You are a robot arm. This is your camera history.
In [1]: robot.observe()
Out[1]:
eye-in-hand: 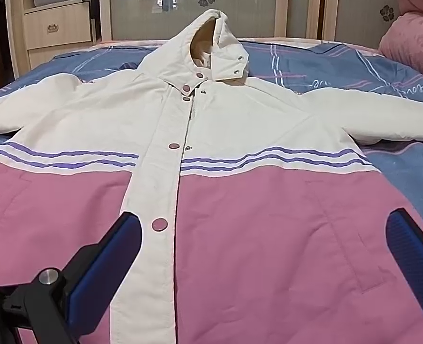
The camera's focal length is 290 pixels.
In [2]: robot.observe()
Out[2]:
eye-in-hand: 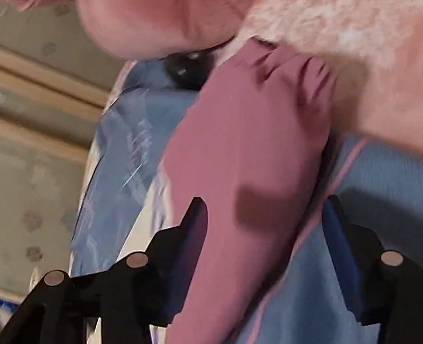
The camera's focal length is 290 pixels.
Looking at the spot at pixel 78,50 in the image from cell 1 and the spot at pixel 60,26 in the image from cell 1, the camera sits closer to the spot at pixel 78,50 in the image from cell 1.
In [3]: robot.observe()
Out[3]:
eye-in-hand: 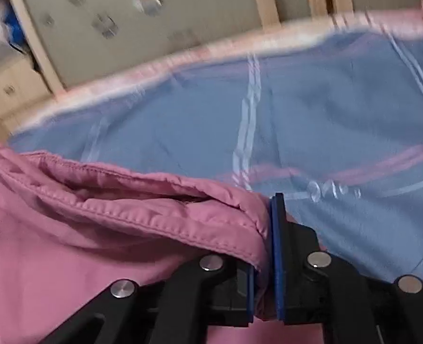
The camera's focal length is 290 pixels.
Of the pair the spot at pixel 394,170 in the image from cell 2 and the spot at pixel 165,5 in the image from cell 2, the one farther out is the spot at pixel 165,5 in the image from cell 2.
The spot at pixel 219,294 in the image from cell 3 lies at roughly 2.9 inches from the camera.
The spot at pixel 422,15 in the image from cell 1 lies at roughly 27.0 inches from the camera.
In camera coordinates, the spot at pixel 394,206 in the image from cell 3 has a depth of 10.6 inches.
